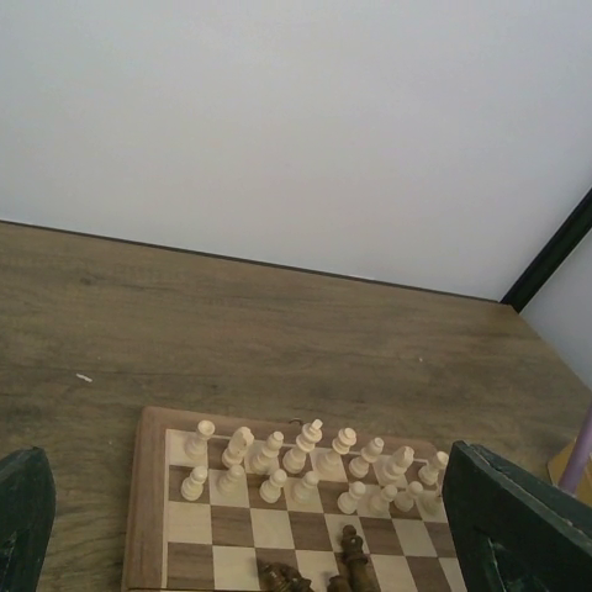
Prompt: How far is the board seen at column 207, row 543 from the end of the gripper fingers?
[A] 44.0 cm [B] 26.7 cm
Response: [B]

